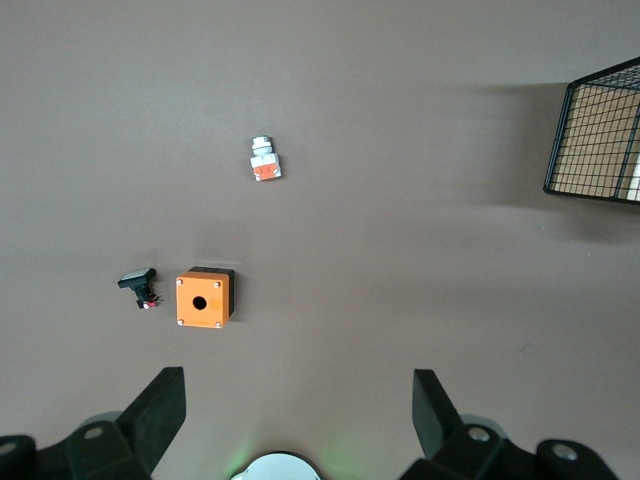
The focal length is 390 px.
- fingertip-to-orange box near (203, 289) lateral offset: left by 0.169 m
